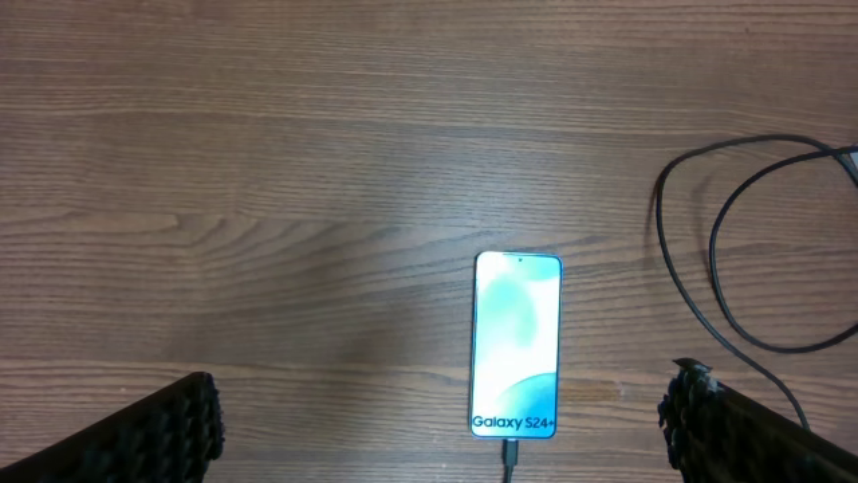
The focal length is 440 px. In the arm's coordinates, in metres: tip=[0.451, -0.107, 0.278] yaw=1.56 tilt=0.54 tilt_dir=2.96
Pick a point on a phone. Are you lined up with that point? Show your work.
Phone: pixel (516, 345)
Going straight down, the gripper lands at: (394, 305)
Offset right in the image ≈ 0.104 m
Offset up in the image ≈ -0.033 m
Image right, in the arm's axes = (cos(yaw), sin(yaw)) = (cos(1.56), sin(1.56)) = (0.011, 1.000)
Image up, in the arm's axes = (-sin(yaw), cos(yaw)) = (-1.000, 0.011)
Move = offset right × image right + offset up × image up = 0.104 × (0.011, 1.000) + (-0.033) × (-1.000, 0.011) = (0.034, 0.104) m
Goal = tip + move = (0.451, -0.107) + (0.034, 0.104) = (0.485, -0.003) m
Distance to move = √(0.034² + 0.104²) = 0.109 m
Lined up (within 0.02 m)? 0.109 ≥ 0.02, so no
